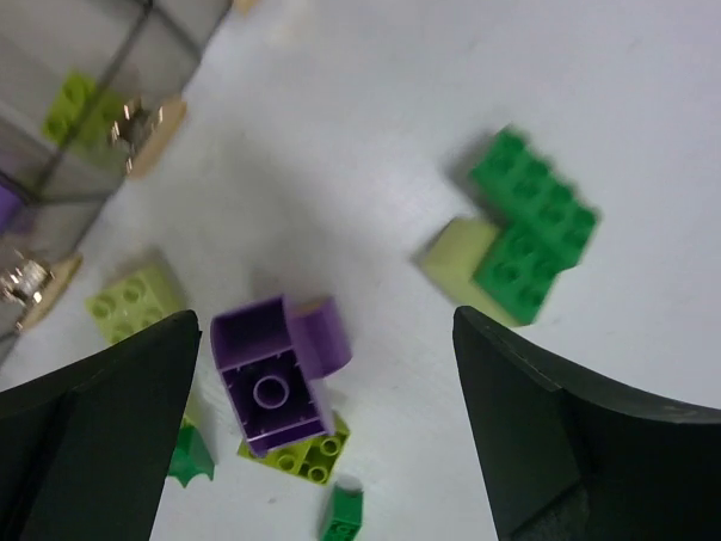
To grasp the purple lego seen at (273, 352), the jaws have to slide left.
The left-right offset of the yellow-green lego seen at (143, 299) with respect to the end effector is 8 cm to the left.
